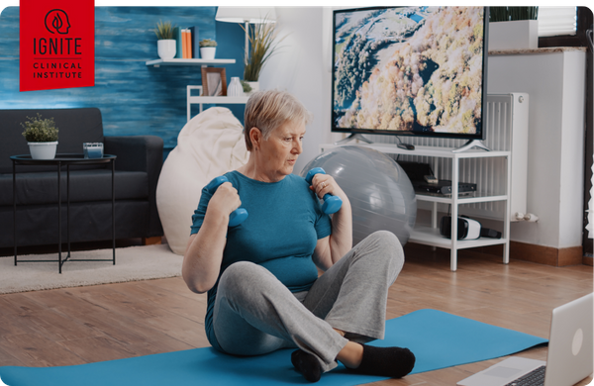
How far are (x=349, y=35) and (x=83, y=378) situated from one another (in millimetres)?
2845

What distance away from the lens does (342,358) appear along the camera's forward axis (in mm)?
1815

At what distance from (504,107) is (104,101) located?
2773 mm

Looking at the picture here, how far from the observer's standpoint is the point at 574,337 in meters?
1.68

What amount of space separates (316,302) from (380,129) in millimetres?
2207

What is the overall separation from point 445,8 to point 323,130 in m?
1.41

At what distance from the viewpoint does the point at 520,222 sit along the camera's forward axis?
3.88 meters

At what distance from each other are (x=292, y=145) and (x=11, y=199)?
2476 millimetres

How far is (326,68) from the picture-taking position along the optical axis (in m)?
4.70

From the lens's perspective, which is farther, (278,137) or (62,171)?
(62,171)

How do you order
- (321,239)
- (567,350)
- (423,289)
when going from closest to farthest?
(567,350) → (321,239) → (423,289)

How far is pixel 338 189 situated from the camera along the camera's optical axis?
2.03 m

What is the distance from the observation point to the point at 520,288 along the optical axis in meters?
3.15

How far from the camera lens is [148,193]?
4242 millimetres

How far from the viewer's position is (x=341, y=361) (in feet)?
6.07

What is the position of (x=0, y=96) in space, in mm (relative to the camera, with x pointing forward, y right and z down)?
(4582, -1964, -639)

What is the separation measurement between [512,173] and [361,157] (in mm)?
896

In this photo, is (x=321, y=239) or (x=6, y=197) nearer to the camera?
(x=321, y=239)

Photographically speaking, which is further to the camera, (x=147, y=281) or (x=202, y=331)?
(x=147, y=281)

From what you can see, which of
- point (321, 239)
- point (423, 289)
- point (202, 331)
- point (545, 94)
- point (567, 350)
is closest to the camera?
point (567, 350)

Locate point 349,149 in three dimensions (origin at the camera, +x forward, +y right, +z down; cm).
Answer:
(356, 27, -22)

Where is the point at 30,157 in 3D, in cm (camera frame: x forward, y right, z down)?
(364, -141, -19)

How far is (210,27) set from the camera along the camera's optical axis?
5367 millimetres
